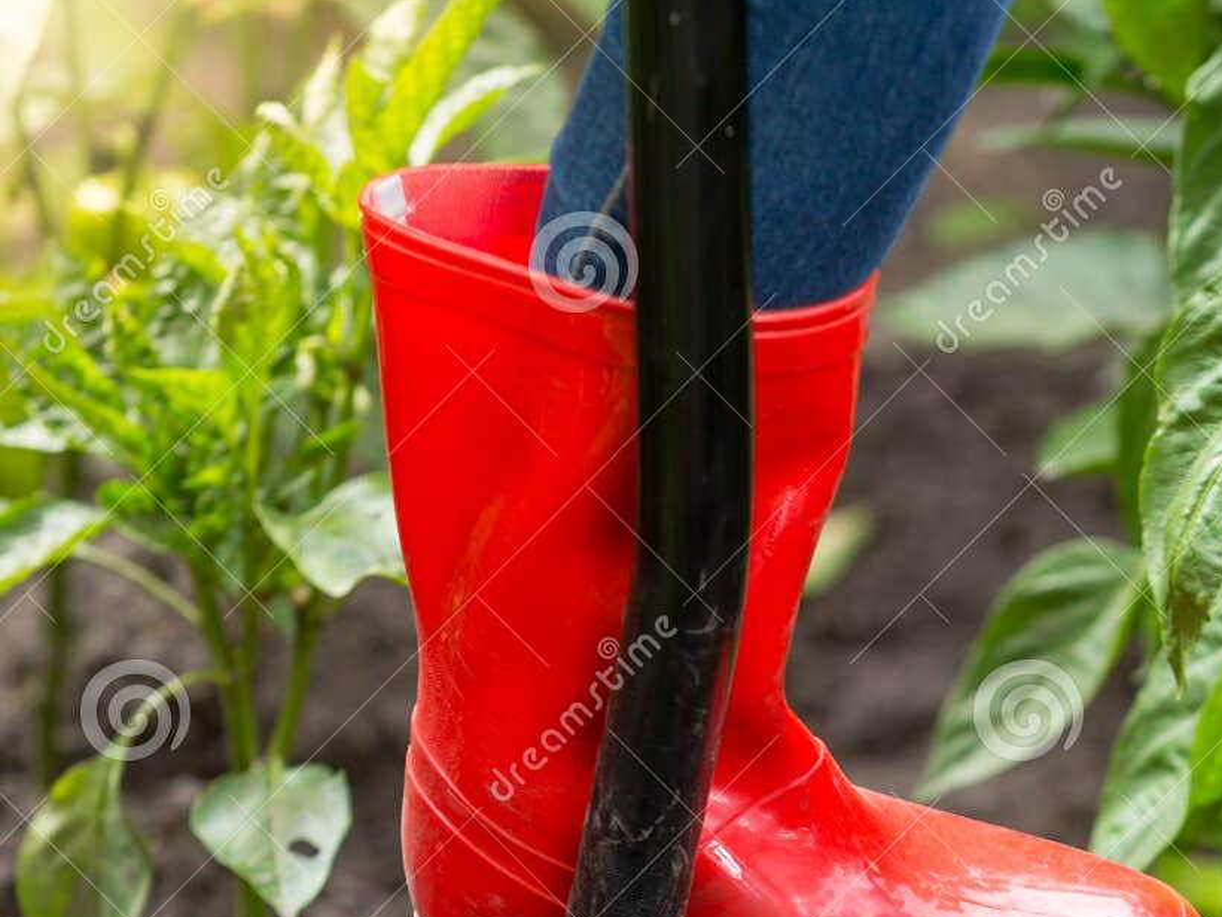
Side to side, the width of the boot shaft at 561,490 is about 15cm.
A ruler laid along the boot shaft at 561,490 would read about 22cm.
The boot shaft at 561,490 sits 111cm from the camera.
